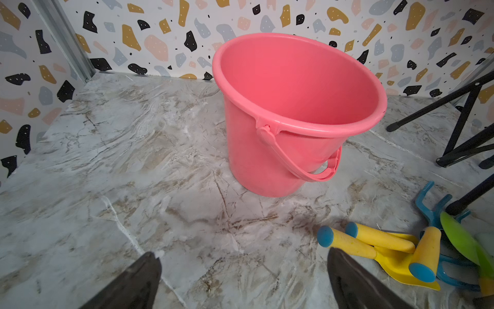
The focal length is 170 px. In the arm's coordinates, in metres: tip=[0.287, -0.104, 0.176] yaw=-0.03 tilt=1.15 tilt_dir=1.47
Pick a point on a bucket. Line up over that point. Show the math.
Bucket: at (304, 98)
Going straight down, the gripper lands at: (225, 289)
Error right in the picture ≈ 0.120 m
Error up in the picture ≈ 0.261 m
Picture right, in the arm's axes = (cos(yaw), sin(yaw)) = (cos(-0.03), sin(-0.03)) = (1.000, -0.030)
Picture up, in the arm's axes = (-sin(yaw), cos(yaw)) = (0.030, 1.000)
Move = error right × picture right + error up × picture up = 0.120 × (1.000, -0.030) + 0.261 × (0.030, 1.000) = (0.128, 0.257) m
New position = tip + move = (0.287, -0.104) + (0.128, 0.257) = (0.415, 0.153) m
Distance to move = √(0.128² + 0.257²) = 0.287 m
Lined up already (within 0.02 m)? 0.287 ≥ 0.02, so no
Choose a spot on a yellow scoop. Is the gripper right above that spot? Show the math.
Yellow scoop: at (393, 260)
Going straight down, the gripper lands at: (225, 289)
Error right in the picture ≈ 0.251 m
Error up in the picture ≈ 0.034 m
Picture right, in the arm's axes = (cos(yaw), sin(yaw)) = (cos(-0.03), sin(-0.03)) = (1.000, -0.030)
Picture up, in the arm's axes = (-sin(yaw), cos(yaw)) = (0.030, 1.000)
Move = error right × picture right + error up × picture up = 0.251 × (1.000, -0.030) + 0.034 × (0.030, 1.000) = (0.252, 0.026) m
New position = tip + move = (0.287, -0.104) + (0.252, 0.026) = (0.539, -0.078) m
Distance to move = √(0.252² + 0.026²) = 0.253 m
Lined up (within 0.02 m)? 0.253 ≥ 0.02, so no
